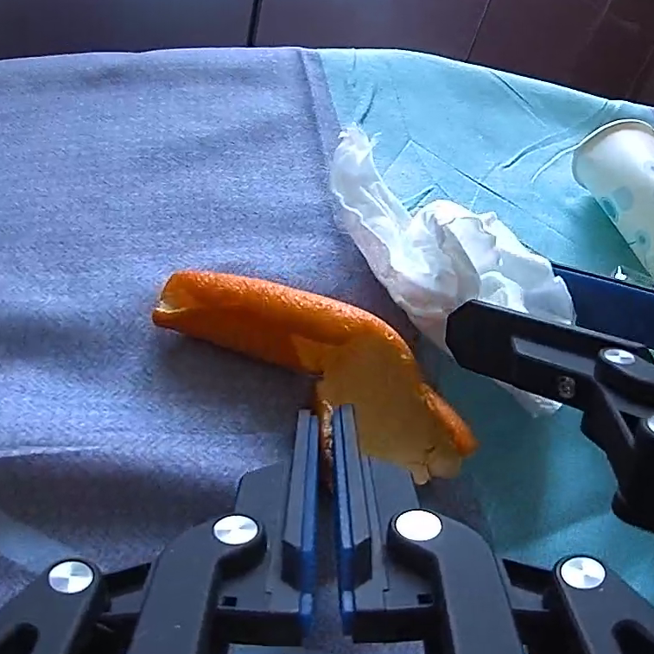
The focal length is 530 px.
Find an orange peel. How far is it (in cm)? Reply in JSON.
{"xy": [362, 365], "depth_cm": 12.7}
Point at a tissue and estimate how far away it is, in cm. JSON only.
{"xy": [439, 255], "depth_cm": 13.9}
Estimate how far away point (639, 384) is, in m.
0.088
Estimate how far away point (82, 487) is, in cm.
10.7
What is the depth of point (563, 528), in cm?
12.8
